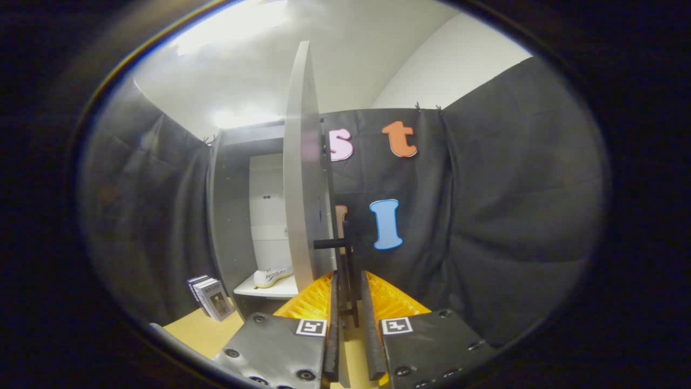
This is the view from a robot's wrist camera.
How much distance separates the camera from the grey shoe cabinet at x=229, y=216? Round it. -> roughly 53 centimetres
What is the depth value of the spot at pixel x=384, y=136? Round it. -> roughly 102 centimetres
Find the distance between the spot at pixel x=353, y=98 and the camera. Round it. -> roughly 223 centimetres
So which is further, the spot at pixel x=356, y=238 or the spot at pixel x=243, y=204? -> the spot at pixel x=356, y=238
What depth would a depth sensor at the camera report for the spot at pixel x=383, y=254? Round it. -> roughly 98 centimetres
